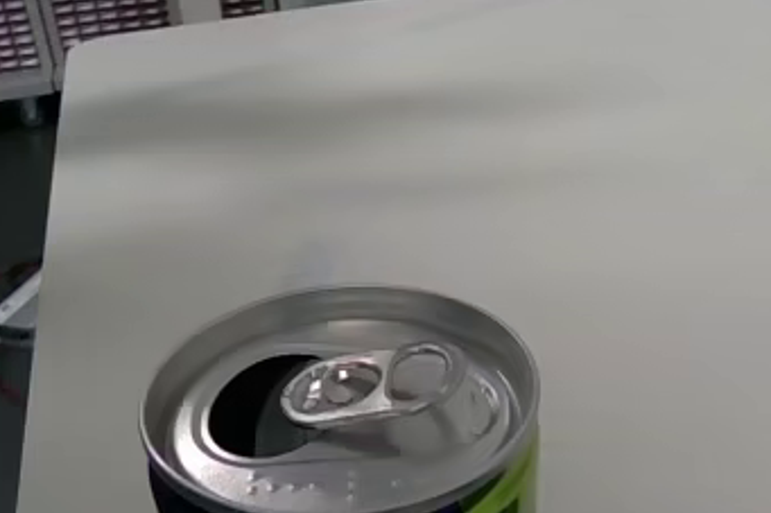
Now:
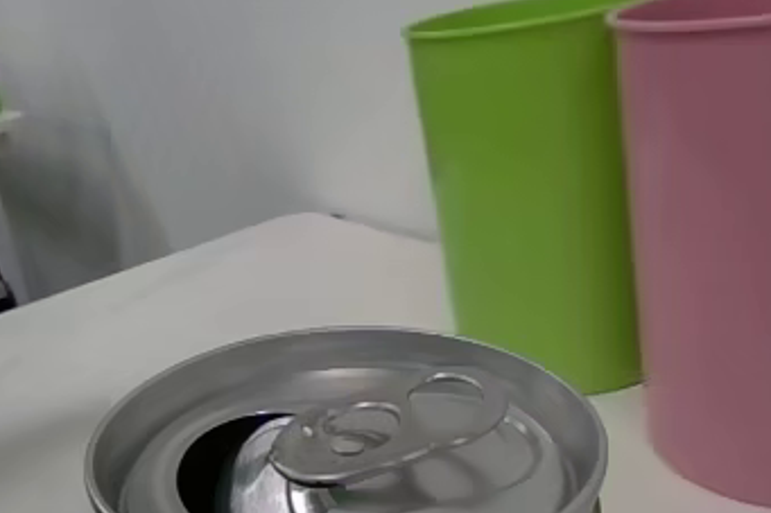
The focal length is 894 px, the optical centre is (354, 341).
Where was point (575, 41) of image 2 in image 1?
out of view
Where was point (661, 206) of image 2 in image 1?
out of view
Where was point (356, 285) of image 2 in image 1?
[759, 33]
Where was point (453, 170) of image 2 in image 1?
out of view
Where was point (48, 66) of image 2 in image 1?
out of view
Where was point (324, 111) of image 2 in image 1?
out of view
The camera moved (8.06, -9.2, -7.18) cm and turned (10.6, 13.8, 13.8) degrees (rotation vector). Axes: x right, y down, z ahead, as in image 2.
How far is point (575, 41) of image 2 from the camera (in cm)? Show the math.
In image 1: out of view, so can't triangulate
Estimated depth: about 44.7 cm
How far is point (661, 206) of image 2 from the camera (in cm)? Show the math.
In image 1: out of view, so can't triangulate
Estimated depth: about 39.2 cm
